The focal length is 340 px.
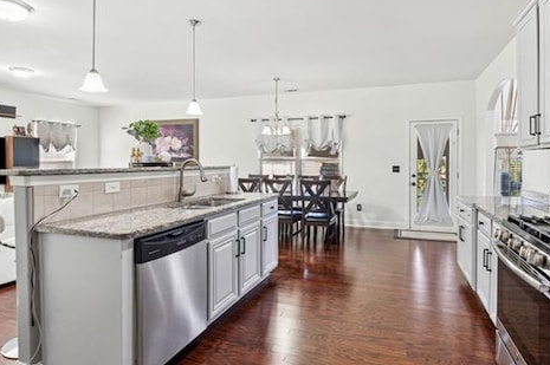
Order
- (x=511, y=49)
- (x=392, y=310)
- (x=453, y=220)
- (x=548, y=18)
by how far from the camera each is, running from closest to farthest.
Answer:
1. (x=548, y=18)
2. (x=392, y=310)
3. (x=511, y=49)
4. (x=453, y=220)

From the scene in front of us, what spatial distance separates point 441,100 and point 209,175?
434cm

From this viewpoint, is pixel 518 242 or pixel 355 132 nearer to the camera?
pixel 518 242

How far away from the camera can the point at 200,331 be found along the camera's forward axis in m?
2.35

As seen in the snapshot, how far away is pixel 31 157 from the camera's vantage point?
7.00m

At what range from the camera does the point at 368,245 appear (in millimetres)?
4919

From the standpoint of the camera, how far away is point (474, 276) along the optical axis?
2767 mm

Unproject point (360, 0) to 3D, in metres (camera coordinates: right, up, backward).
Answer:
(0.72, 1.53, -2.72)

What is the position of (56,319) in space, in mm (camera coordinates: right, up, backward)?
(-1162, -727, -1957)

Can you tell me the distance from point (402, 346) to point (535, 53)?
2.22 metres

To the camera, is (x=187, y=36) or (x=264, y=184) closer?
(x=187, y=36)

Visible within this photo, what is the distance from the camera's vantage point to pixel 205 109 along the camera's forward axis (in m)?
7.55

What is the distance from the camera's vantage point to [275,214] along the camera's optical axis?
11.5 feet

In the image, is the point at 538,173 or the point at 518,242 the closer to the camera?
the point at 518,242

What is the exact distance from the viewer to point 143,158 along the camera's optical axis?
3385mm

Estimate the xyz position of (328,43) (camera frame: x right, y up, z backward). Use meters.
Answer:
(0.62, 1.61, -3.79)

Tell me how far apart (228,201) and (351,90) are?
4.06 meters

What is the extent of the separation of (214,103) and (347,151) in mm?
3121

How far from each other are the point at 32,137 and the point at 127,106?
209cm

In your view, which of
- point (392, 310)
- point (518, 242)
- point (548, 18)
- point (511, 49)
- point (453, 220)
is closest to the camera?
point (518, 242)

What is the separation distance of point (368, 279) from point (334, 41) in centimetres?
264

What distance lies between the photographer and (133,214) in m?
2.35

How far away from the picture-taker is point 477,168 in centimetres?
536
